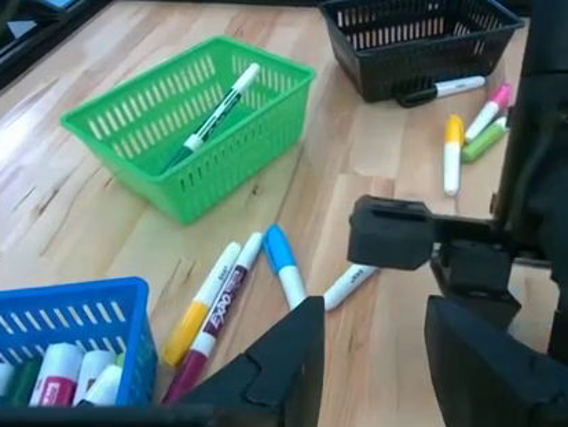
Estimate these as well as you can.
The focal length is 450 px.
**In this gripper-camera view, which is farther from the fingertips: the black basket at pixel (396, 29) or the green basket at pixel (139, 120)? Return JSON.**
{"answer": "black basket"}

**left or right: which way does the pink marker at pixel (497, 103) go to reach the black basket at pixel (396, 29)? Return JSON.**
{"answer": "left"}

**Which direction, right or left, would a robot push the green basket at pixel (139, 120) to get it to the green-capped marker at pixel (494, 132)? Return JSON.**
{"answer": "right"}

